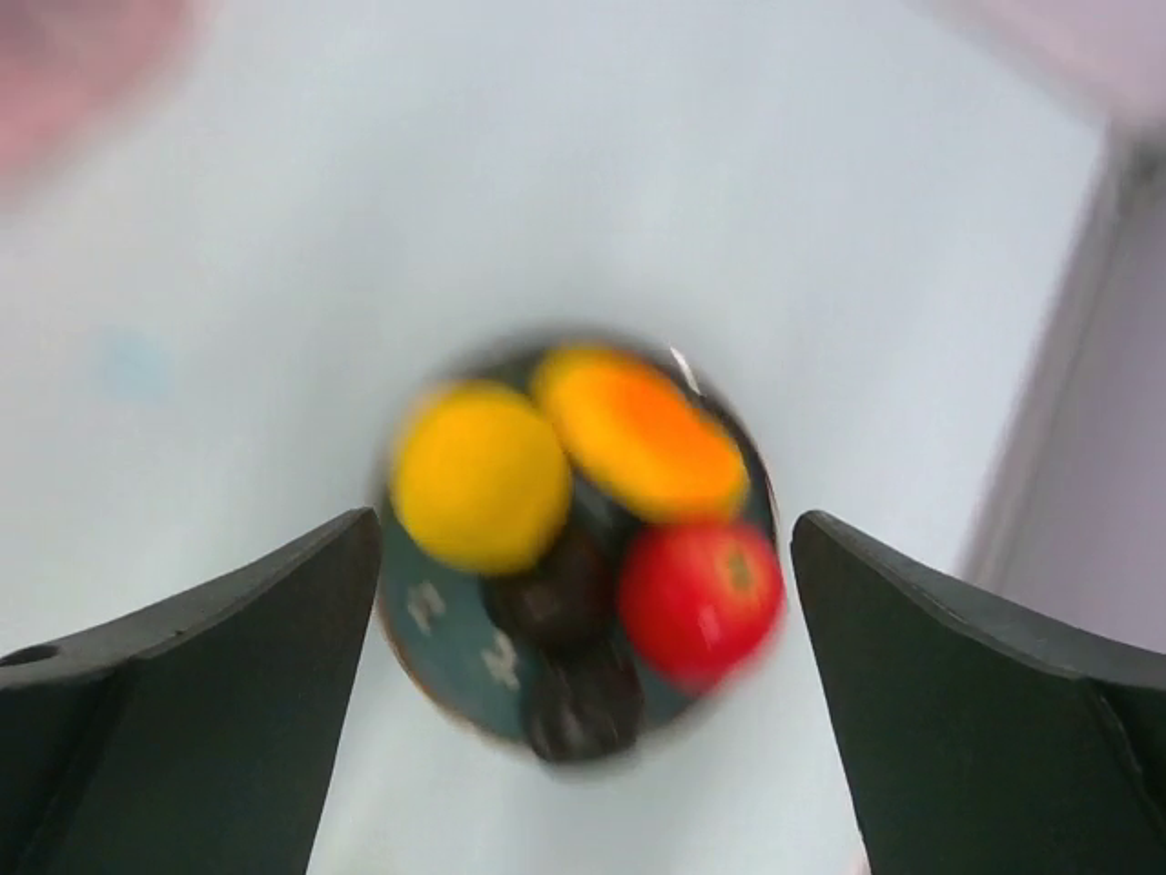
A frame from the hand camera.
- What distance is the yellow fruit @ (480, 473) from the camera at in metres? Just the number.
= 0.30
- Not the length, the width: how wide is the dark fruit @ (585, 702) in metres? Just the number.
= 0.06
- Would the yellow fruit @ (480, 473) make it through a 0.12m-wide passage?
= yep
